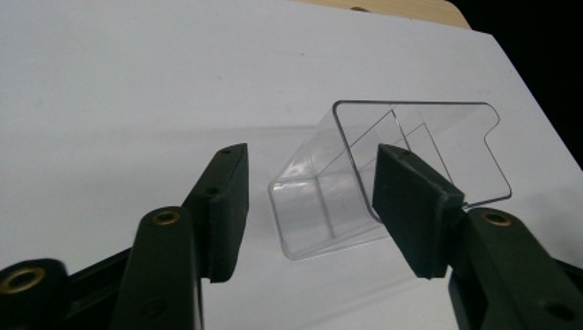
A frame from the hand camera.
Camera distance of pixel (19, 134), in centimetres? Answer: 17.8
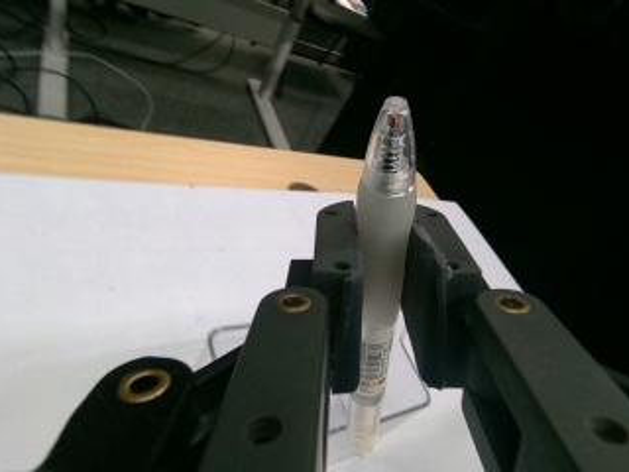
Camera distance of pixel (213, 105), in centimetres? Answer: 166.5
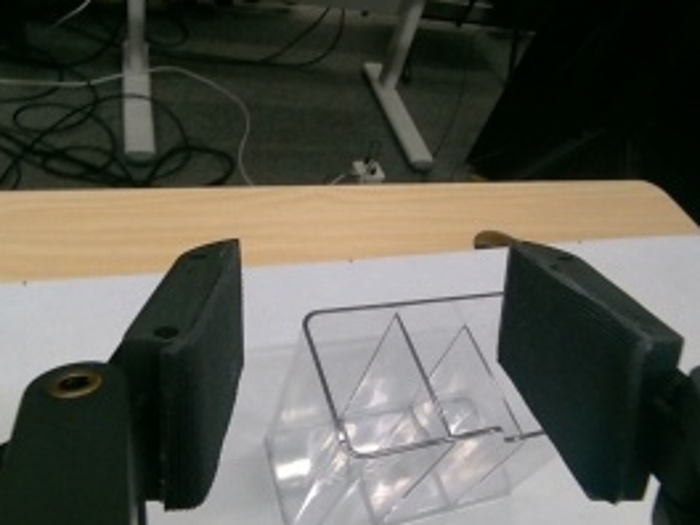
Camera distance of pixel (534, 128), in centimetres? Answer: 131.6
